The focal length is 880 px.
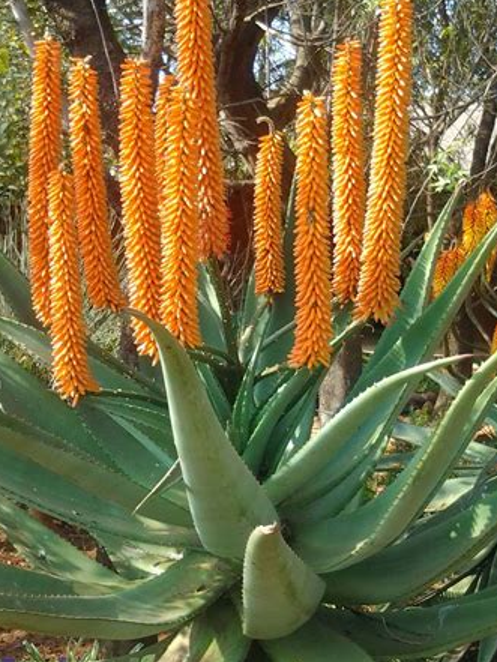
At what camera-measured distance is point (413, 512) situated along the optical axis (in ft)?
5.58

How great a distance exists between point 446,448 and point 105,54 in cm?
265

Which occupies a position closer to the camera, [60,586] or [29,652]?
[60,586]

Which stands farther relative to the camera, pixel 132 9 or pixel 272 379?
pixel 132 9

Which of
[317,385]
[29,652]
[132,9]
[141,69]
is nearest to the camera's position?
[141,69]

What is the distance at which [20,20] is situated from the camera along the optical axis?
3.14 meters

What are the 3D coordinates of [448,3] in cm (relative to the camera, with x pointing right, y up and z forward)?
(170, 279, 742)

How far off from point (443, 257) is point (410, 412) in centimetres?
467

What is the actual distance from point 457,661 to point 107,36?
9.73 ft

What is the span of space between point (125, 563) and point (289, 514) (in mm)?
527

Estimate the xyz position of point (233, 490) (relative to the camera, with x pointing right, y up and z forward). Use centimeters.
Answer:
(-3, -31, 169)

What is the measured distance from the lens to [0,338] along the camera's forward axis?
19.0 ft

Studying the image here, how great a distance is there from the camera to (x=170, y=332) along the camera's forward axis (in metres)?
1.52

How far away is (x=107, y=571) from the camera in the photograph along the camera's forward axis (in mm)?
2233

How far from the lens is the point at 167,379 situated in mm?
1516

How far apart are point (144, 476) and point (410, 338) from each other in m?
0.73

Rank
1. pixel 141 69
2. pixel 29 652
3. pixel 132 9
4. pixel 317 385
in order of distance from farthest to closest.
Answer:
pixel 132 9
pixel 29 652
pixel 317 385
pixel 141 69

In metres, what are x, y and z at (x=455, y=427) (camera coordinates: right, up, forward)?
(0.39, -0.18, 1.66)

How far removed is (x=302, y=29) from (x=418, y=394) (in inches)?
116

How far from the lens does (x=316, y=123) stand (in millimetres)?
1716

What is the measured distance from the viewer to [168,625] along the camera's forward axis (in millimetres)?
1848

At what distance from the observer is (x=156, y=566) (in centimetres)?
217
